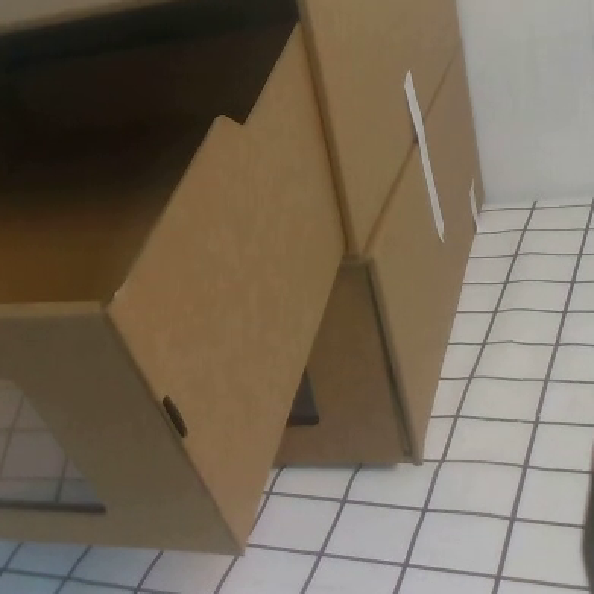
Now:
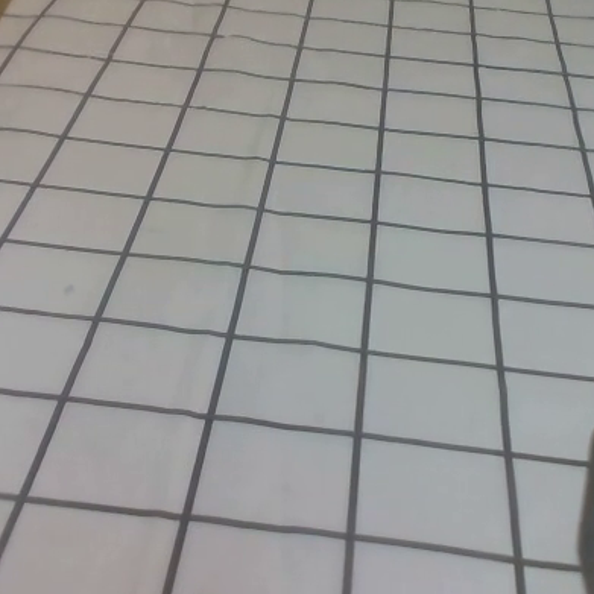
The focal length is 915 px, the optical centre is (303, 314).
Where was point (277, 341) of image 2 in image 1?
out of view
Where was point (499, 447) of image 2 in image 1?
out of view
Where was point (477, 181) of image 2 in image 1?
out of view
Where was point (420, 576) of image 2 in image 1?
out of view
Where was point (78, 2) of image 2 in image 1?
[499, 357]
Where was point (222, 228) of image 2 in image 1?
out of view
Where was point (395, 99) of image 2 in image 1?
out of view
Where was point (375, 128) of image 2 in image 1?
out of view
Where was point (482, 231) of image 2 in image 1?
out of view
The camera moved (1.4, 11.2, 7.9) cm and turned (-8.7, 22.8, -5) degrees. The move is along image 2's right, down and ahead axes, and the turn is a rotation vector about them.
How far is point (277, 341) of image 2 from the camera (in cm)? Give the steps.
Match in image 1: out of view, so can't triangulate
Estimated depth ≈ 32.0 cm
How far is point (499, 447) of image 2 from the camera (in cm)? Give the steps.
Match in image 1: out of view, so can't triangulate
Estimated depth ≈ 28.9 cm
